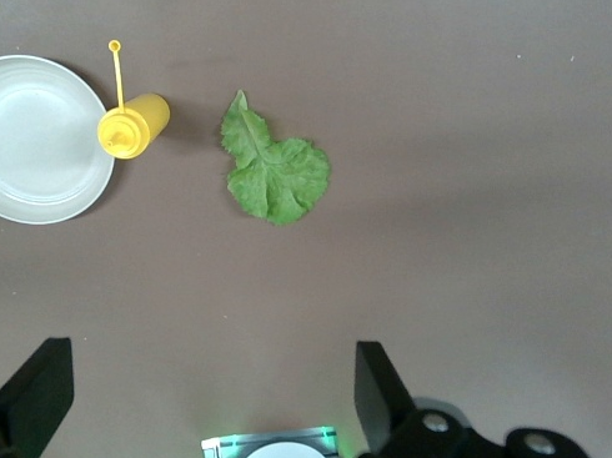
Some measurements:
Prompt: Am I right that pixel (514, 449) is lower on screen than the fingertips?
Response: yes

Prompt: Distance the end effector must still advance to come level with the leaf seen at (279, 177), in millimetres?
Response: 426

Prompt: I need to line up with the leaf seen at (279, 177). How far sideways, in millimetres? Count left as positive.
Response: -50

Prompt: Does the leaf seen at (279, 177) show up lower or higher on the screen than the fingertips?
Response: higher

